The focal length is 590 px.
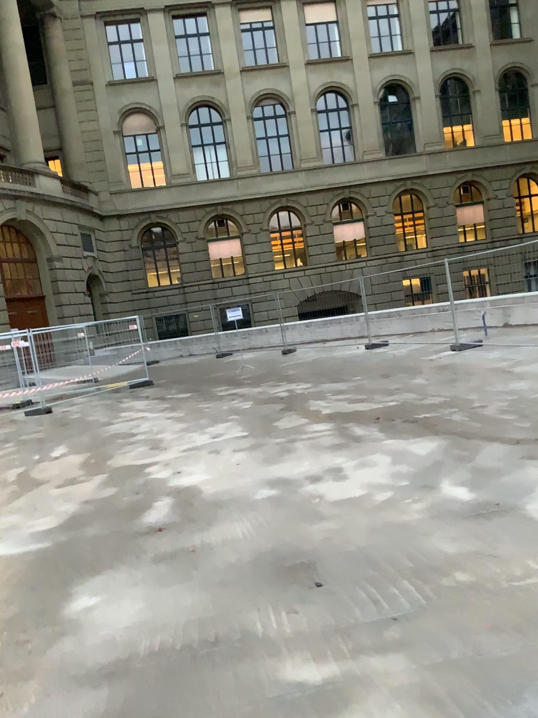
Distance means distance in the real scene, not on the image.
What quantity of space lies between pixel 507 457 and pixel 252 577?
246 centimetres

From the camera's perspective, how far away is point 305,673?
2.34m

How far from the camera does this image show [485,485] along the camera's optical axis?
163 inches

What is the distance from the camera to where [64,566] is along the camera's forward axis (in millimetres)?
3834

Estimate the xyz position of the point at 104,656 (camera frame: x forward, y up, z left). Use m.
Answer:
(2.69, -1.38, 0.74)

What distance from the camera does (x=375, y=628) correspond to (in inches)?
102

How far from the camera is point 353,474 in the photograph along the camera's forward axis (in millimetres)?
4883

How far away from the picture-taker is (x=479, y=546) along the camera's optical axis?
3230 millimetres

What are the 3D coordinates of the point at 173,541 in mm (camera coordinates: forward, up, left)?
(4008, -1281, 634)

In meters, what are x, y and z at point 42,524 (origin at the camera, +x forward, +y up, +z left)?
(4.70, -1.37, 1.78)

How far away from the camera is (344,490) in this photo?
4500mm

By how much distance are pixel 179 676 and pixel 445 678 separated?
106cm

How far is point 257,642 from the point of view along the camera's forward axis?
2.62m

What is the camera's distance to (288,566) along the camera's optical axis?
11.0ft
